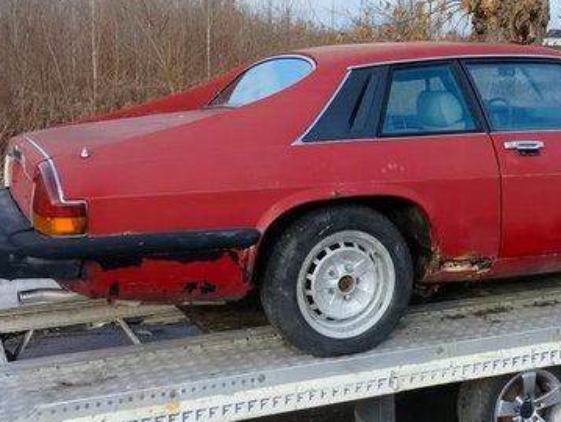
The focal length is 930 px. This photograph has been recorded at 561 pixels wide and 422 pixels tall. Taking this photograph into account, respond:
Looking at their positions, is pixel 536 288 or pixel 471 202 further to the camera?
pixel 536 288

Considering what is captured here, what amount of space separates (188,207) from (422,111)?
4.13 ft

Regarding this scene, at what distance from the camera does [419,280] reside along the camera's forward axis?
431 cm

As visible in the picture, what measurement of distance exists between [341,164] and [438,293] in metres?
1.36

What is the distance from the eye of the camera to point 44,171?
3.74 meters

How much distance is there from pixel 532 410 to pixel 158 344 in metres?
1.76

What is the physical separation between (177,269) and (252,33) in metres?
10.5

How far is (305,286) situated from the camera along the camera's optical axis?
3954mm

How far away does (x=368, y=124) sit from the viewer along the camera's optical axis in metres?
4.13

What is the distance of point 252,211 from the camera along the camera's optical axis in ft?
12.5

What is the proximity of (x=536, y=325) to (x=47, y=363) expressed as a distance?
217 cm

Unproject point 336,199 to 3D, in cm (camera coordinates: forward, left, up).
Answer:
(393, -24, 5)

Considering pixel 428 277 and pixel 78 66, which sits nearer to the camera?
pixel 428 277

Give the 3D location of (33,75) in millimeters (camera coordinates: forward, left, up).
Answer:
(12372, 3261, 1799)

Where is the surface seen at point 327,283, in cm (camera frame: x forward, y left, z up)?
(398, -20, -31)

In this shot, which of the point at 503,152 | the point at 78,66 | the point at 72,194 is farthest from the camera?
the point at 78,66

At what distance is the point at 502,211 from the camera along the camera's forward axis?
4258 millimetres

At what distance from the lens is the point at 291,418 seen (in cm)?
504

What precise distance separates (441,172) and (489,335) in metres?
0.75

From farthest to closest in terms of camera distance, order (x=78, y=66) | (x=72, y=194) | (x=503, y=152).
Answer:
1. (x=78, y=66)
2. (x=503, y=152)
3. (x=72, y=194)

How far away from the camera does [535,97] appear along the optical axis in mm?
4586

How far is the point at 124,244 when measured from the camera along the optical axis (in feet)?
12.0
